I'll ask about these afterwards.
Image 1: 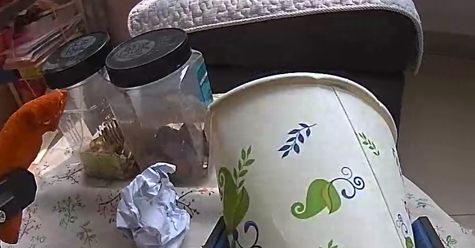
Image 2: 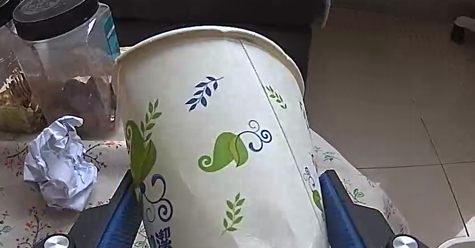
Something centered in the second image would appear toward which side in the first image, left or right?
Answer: right
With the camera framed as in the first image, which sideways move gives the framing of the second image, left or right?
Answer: right
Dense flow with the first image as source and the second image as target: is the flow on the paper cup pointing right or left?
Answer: left
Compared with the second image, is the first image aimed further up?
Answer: yes
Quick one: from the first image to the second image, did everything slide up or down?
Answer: up
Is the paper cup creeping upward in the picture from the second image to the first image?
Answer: no
